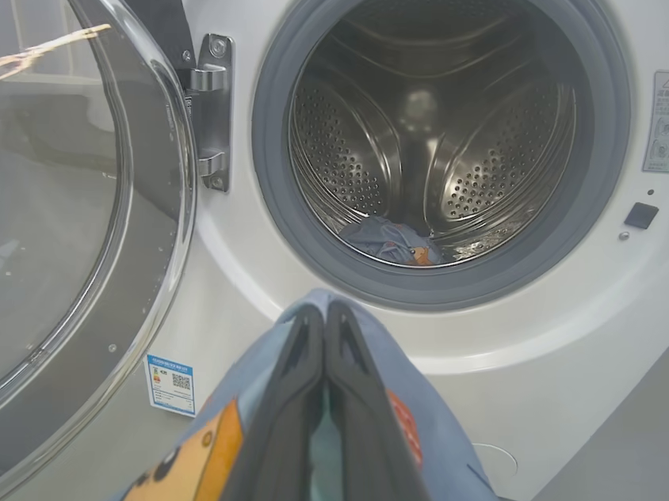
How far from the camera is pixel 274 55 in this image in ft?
1.08

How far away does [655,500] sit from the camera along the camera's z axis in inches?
24.15

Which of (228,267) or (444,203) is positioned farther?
(444,203)

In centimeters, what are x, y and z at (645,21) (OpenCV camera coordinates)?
(23.4, -17.3, 27.8)

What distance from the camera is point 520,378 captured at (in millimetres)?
441

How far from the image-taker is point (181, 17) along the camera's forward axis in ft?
0.89

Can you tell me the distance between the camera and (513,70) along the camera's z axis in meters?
0.53

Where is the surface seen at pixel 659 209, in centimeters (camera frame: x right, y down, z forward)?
(29.5, -3.7, 34.4)

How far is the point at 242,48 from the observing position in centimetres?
32.9

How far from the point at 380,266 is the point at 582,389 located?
26.8 cm

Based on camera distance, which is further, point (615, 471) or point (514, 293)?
point (615, 471)

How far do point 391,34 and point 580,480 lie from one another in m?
0.77

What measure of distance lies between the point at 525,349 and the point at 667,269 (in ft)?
0.51

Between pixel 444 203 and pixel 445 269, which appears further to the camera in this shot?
pixel 444 203

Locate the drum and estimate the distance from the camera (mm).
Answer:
[431,127], 643 mm

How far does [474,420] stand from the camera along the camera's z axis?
48.5 centimetres

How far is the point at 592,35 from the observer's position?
0.29 m

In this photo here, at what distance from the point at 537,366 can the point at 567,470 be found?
1.151 ft
